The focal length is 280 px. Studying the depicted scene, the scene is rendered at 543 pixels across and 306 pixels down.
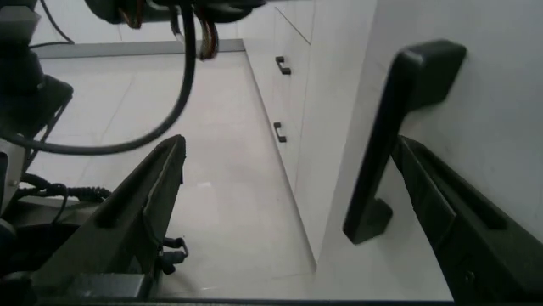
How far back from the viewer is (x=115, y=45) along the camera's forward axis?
195.3 cm

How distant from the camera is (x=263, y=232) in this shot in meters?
0.839

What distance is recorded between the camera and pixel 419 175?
0.345 ft

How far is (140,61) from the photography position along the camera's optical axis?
76.68 inches

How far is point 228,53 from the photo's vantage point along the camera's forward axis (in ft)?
6.502

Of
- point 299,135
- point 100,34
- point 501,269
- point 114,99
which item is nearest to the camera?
point 501,269

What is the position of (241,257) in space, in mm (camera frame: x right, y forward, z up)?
(-80, 776, -293)

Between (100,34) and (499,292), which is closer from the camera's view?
(499,292)

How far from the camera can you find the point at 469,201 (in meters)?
0.088

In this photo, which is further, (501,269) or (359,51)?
(359,51)

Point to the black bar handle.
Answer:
[405, 145]

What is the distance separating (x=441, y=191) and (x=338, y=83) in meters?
0.409

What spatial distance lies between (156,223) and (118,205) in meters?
0.014

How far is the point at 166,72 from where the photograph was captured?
5.851ft

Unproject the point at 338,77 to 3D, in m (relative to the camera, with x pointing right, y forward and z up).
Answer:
(0.117, 0.479, 0.128)

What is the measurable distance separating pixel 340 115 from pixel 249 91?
110.7cm

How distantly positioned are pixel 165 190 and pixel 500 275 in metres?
0.103

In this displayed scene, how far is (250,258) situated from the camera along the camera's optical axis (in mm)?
771
